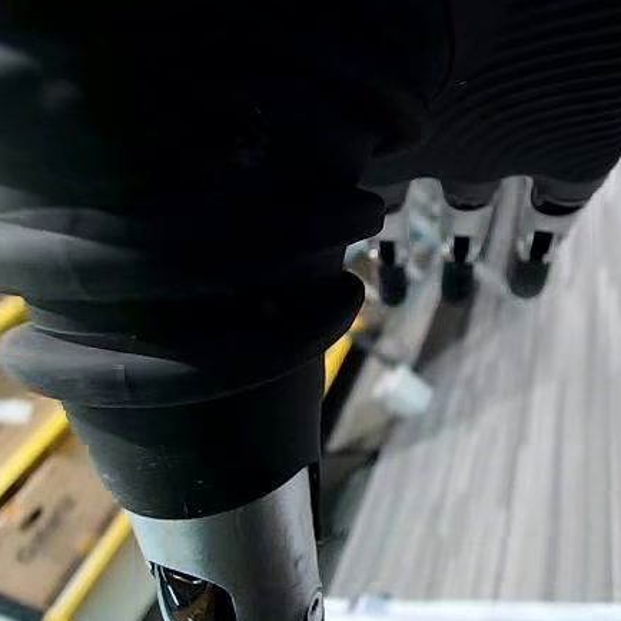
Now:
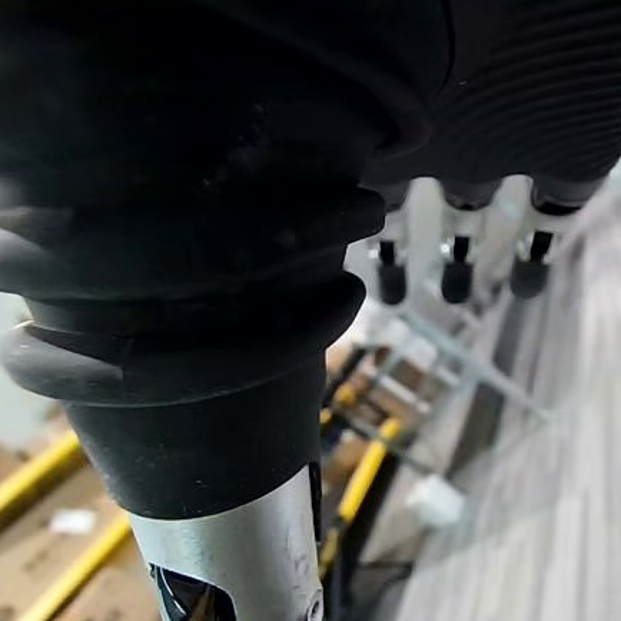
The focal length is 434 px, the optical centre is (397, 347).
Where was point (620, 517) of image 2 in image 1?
[601, 398]
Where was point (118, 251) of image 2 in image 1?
on the gripper
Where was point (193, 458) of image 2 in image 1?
on the gripper
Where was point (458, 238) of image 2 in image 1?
on the gripper
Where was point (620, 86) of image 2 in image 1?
on the gripper
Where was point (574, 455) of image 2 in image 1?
[552, 342]
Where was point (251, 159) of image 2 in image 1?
on the gripper
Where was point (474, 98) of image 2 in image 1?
on the gripper
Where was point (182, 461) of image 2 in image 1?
on the gripper
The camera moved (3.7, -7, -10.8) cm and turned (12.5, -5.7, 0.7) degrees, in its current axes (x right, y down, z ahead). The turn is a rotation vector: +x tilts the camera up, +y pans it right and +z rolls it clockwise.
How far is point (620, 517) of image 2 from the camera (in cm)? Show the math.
Same point in image 1: (601, 398)
Lens distortion: small
Without the rotation = (601, 398) rotated by (-12.5, 5.7, -0.7) degrees = (671, 501)
Disparity in x = 671 − 620 = 51 px
Pixels from centre = 671 − 397 = 274 px
Depth = (focal length × move right − pixels from centre × move ahead) / disparity = (434 × 3.7 − 274 × (-10.8)) / 51 = (1605.8 − (-2959.2)) / 51 = 4565 / 51 = 89.5 cm
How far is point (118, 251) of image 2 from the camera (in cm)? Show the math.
Same point in image 1: it moves with the camera, so can't triangulate
Depth ≈ 4.7 cm
